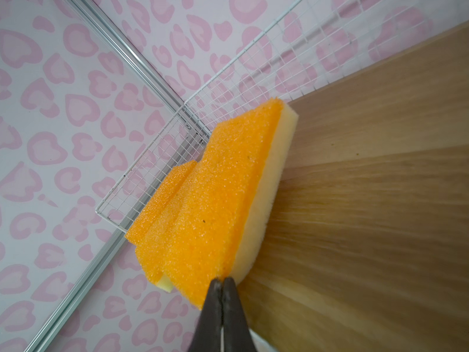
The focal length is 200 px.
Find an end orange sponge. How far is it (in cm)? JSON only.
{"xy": [203, 244], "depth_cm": 11.1}
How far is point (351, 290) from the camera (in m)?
0.07
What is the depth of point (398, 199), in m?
0.08
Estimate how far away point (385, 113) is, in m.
0.11
